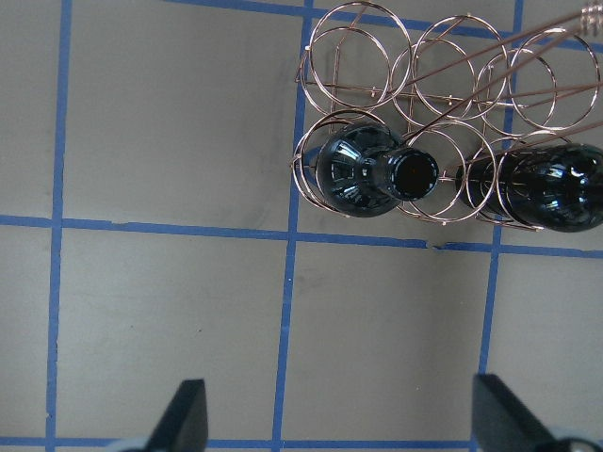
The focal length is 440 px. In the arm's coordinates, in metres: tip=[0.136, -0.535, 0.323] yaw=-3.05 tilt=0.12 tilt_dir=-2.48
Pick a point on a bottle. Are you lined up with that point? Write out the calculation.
Bottle: at (369, 171)
Spot straight below the gripper: (286, 271)
Offset right in the image ≈ 0.044 m
Offset up in the image ≈ 0.089 m
Image right, in the arm's axes = (cos(yaw), sin(yaw)) = (cos(-3.05), sin(-3.05)) = (-0.996, -0.091)
Image up, in the arm's axes = (-sin(yaw), cos(yaw)) = (0.091, -0.996)
Move = offset right · image right + offset up · image up = 0.044 · (-0.996, -0.091) + 0.089 · (0.091, -0.996) = (-0.036, -0.093) m
New position = tip + move = (0.136, -0.535) + (-0.036, -0.093) = (0.100, -0.628) m
Distance to move = √((-0.036)² + (-0.093)²) = 0.100 m
Lined up (within 0.02 m)? 0.100 ≥ 0.02, so no
